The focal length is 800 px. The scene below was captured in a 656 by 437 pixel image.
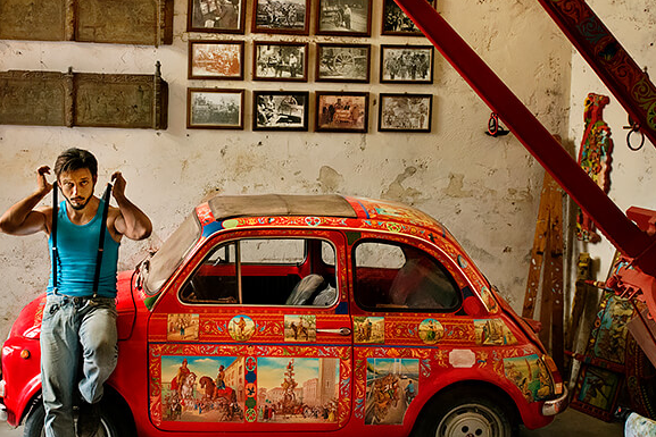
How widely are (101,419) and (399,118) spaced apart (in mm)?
3540

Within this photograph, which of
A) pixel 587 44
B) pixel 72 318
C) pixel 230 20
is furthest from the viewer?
pixel 230 20

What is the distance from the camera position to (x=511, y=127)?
3229 millimetres

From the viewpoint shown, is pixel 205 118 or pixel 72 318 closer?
pixel 72 318

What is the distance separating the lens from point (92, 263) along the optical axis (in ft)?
14.1

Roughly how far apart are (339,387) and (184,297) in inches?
40.2

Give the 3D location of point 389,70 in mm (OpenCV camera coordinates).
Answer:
(485, -1211, 6629)

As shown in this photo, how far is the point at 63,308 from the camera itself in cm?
420

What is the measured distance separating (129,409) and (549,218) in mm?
3948

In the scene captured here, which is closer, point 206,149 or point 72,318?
point 72,318

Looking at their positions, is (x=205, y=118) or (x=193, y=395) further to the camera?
(x=205, y=118)

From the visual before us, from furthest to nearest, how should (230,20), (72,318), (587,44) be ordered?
(230,20) → (72,318) → (587,44)

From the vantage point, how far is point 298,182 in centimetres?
656

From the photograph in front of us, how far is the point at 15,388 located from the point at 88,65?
2801mm

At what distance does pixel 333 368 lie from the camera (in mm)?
4578

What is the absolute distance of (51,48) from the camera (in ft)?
19.8

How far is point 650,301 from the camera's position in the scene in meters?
3.32

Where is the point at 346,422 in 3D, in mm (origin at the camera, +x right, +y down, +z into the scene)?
(94, 1177, 4637)

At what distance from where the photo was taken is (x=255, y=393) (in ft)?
14.8

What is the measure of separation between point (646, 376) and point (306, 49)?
3.51 metres

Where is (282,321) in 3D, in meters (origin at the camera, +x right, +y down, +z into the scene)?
(-0.27, 0.59, 4.53)

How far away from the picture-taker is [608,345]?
20.4 feet

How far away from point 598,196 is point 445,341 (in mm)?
1763
